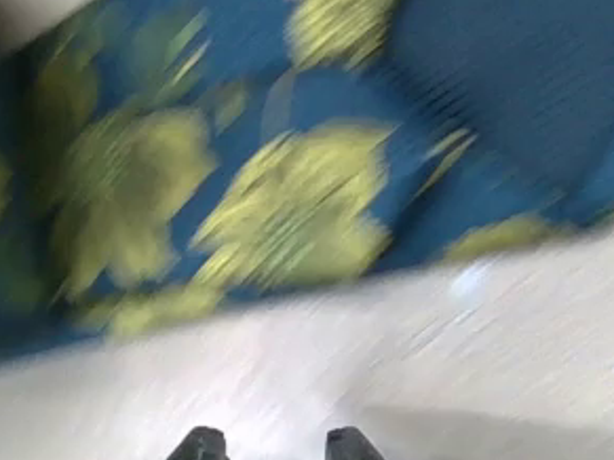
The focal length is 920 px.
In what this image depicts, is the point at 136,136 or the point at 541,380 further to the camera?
the point at 136,136

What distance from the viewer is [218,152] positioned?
0.552 ft

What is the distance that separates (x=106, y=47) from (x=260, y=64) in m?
0.03

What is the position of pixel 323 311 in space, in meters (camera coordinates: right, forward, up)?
(0.003, 0.167, -0.015)

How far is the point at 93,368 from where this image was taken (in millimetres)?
189

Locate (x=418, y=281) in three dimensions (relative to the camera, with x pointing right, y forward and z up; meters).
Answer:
(0.019, 0.160, -0.009)

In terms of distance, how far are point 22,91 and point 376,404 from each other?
94mm

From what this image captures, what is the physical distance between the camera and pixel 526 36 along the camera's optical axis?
0.495ft

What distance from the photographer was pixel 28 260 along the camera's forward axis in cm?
17.4

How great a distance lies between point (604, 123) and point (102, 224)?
0.09 metres

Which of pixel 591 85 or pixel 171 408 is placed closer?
pixel 591 85

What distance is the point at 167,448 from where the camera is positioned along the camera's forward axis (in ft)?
0.60

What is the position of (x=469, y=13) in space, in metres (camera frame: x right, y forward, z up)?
(0.026, 0.154, 0.034)

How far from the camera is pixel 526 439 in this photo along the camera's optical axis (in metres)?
0.15

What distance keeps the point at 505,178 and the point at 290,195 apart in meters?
0.04

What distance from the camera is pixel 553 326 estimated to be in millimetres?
151

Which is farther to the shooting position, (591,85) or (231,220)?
(231,220)

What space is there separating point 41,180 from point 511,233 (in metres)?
0.09

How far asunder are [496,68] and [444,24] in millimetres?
12

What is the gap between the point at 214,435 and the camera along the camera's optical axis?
0.14 metres

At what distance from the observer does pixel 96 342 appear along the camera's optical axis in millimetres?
188
